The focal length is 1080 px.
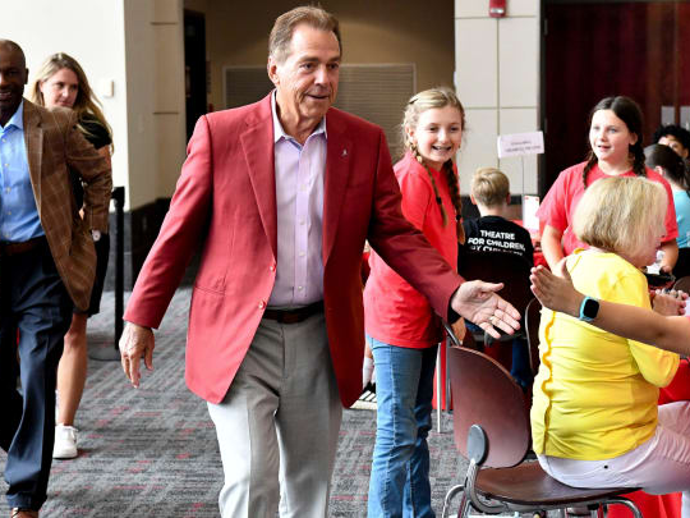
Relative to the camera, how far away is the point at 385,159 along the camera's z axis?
9.12 feet

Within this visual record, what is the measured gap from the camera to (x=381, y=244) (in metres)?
2.78

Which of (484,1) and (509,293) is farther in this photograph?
(484,1)

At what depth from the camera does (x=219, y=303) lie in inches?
103

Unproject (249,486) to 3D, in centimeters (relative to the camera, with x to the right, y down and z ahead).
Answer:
(-22, 54, 255)

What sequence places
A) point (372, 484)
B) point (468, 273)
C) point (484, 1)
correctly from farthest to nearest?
point (484, 1) → point (468, 273) → point (372, 484)

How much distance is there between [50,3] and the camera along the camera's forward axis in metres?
8.87

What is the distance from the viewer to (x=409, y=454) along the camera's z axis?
3312 mm

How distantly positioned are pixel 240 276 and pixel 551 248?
2.05 metres

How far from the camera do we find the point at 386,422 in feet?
10.8

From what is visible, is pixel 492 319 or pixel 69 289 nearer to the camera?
pixel 492 319

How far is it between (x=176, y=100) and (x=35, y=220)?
616 centimetres

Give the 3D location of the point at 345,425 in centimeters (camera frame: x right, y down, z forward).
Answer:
(0, 80, 525)

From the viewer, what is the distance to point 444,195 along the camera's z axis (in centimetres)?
351

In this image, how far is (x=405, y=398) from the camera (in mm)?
3300

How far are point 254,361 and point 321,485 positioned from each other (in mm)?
371

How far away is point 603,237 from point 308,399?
0.84 meters

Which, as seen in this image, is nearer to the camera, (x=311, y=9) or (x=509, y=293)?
(x=311, y=9)

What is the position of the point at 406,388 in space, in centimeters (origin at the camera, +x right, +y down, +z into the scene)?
(19, 40, 332)

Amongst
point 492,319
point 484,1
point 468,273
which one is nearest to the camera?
point 492,319

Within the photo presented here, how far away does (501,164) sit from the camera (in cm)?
928

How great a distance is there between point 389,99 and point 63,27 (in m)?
4.38

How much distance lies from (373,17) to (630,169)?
8340mm
